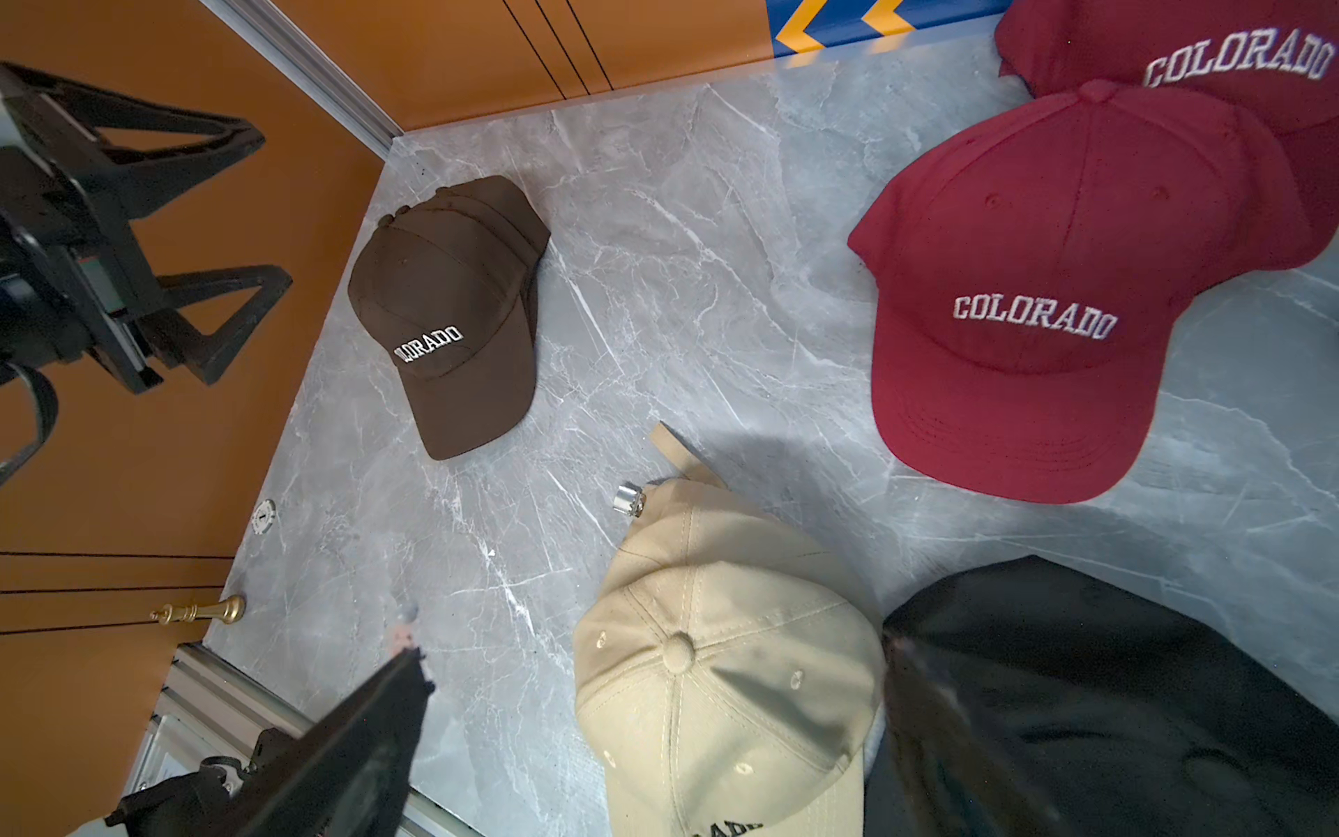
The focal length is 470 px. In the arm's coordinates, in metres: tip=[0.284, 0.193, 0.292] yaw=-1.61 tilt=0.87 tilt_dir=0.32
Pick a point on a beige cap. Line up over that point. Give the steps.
Beige cap: pixel (727, 637)
Where the gripper would land: (778, 624)
Error right in the picture: about -0.023 m
Error up in the picture: about -0.006 m
Picture right, in the arm's axes = (cos(yaw), sin(yaw)) = (cos(-1.61), sin(-1.61)) = (-0.039, -0.999)
Picture up, in the arm's axes = (-sin(yaw), cos(yaw)) = (0.999, -0.039)
Move = error right * picture right + error up * picture up = -0.023 * (-0.039, -0.999) + (-0.006) * (0.999, -0.039) = (-0.005, 0.023) m
Target = tip + move = (0.284, 0.193) + (-0.005, 0.023) = (0.279, 0.216) m
Distance to move = sqrt((-0.005)^2 + 0.023^2) = 0.024 m
Lined up before the move (within 0.02 m)? 0.024 >= 0.02, so no
